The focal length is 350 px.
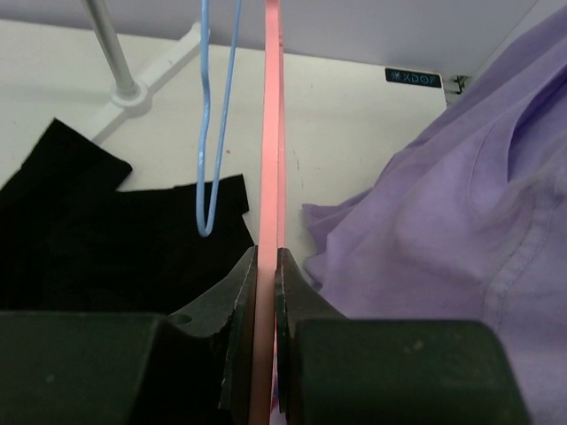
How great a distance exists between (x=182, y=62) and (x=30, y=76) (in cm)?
24.1

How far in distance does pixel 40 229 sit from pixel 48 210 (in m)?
0.029

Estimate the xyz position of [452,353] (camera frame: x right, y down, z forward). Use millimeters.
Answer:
(16, 13, 32)

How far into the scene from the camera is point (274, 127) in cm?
13.9

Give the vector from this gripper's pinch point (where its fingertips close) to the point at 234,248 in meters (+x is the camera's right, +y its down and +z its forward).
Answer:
(-0.064, 0.027, 0.342)

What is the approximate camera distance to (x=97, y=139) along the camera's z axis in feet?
1.703

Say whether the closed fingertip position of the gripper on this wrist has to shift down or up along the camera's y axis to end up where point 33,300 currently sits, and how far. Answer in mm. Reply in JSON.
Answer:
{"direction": "down", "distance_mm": 89}

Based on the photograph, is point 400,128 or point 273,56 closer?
point 273,56

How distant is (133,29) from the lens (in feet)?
2.021

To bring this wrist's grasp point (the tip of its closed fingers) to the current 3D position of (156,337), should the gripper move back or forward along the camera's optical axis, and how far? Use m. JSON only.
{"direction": "back", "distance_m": 0.116}

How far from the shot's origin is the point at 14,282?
0.437m

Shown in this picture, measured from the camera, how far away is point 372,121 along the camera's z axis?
0.608 metres

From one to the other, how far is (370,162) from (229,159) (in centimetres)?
23.1

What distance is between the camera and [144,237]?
48.3 cm

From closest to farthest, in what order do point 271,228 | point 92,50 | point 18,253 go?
point 271,228, point 18,253, point 92,50

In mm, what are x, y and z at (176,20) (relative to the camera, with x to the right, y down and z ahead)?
(-187, -343, 599)

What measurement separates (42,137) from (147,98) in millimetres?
159

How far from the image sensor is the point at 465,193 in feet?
0.717

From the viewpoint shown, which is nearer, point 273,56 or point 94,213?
point 273,56

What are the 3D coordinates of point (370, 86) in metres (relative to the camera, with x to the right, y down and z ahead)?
(0.160, -0.242, 0.636)

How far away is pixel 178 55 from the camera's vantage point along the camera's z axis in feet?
1.907

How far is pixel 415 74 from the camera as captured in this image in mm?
661

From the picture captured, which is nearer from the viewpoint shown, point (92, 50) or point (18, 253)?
point (18, 253)

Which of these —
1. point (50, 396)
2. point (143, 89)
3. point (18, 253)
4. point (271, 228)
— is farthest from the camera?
point (143, 89)

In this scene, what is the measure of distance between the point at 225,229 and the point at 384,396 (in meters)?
0.477

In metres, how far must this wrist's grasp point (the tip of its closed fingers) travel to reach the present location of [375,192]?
0.210

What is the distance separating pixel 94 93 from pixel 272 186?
1.834 feet
